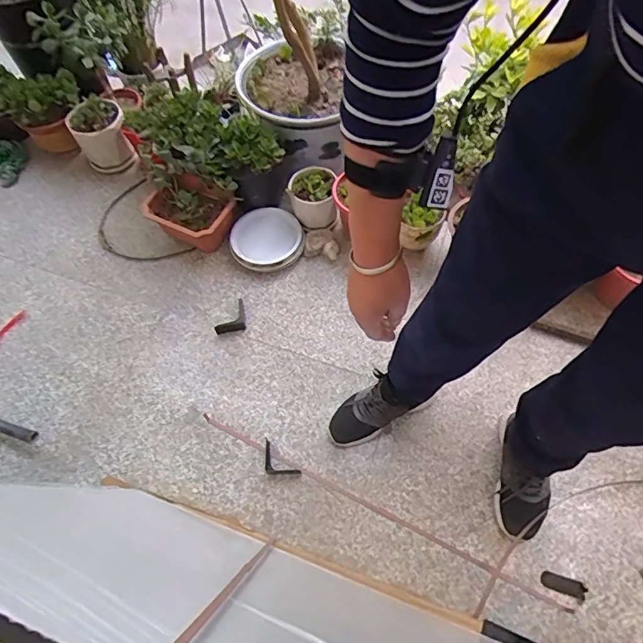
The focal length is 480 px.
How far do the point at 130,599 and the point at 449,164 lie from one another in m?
0.757

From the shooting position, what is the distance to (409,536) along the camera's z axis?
38.29 inches

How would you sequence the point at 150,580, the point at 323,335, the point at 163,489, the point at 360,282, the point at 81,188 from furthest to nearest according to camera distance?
the point at 81,188, the point at 323,335, the point at 163,489, the point at 150,580, the point at 360,282

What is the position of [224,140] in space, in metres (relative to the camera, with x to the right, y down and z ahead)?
(-0.256, -0.479, 1.269)

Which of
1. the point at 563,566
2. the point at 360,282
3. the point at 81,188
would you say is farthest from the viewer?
the point at 81,188

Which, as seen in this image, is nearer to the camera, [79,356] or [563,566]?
[563,566]

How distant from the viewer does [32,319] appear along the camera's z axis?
1.287 meters

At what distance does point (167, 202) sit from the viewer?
4.359ft

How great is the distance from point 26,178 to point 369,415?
136.5 cm

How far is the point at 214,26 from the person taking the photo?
2.384 m

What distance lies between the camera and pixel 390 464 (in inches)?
41.33

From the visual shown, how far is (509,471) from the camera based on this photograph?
3.097ft

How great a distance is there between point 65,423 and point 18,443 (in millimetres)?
105

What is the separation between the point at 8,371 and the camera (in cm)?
120.8

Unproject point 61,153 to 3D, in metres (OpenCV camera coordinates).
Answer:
(-0.848, -0.548, 1.564)

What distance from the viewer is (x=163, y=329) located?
1.253m

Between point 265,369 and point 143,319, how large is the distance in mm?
368

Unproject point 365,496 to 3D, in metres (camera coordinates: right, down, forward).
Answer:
(0.094, 0.372, 1.019)

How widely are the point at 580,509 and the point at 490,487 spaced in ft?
0.590

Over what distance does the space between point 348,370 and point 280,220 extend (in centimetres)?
47.0

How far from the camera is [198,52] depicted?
8.117 feet

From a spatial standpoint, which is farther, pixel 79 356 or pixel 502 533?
pixel 79 356
